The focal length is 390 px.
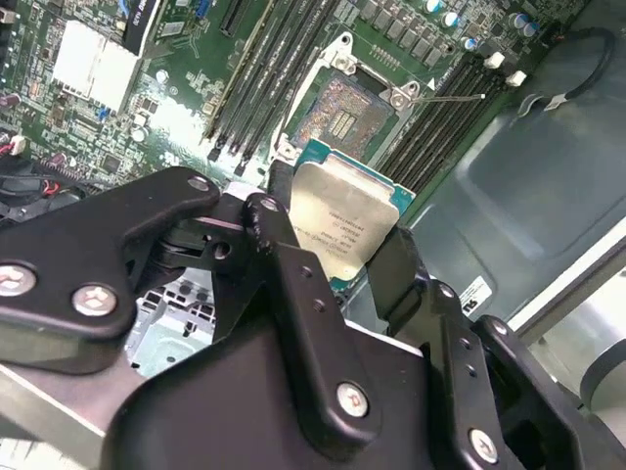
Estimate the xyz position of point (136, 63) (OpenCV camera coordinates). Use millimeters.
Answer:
(-113, -109, 247)

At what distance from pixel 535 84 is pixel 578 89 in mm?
42

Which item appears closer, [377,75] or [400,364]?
[400,364]

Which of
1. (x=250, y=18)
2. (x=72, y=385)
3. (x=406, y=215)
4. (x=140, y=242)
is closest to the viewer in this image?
(x=72, y=385)

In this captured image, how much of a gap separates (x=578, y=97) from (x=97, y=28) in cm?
29.5

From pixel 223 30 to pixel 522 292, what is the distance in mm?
232

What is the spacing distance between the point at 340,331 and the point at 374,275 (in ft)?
0.245

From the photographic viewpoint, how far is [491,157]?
269mm

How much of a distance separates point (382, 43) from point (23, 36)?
232 mm

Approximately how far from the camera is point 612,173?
0.178 meters

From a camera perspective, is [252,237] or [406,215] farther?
[406,215]

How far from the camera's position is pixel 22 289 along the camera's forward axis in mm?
56

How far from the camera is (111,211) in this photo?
0.080m

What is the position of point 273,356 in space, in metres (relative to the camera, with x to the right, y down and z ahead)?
(-0.007, 0.023, 0.071)

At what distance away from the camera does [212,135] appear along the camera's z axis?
0.278 meters

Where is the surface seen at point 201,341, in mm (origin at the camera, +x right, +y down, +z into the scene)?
(-76, 75, 267)

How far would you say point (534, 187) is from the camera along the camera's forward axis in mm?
218

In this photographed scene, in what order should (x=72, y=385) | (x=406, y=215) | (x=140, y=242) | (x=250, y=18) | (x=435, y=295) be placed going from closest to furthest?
(x=72, y=385), (x=140, y=242), (x=435, y=295), (x=250, y=18), (x=406, y=215)

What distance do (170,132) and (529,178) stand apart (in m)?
0.239

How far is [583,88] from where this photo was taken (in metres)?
0.216

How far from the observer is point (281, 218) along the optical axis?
108 millimetres

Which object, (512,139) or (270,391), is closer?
(270,391)

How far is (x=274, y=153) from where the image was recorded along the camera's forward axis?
0.942 feet
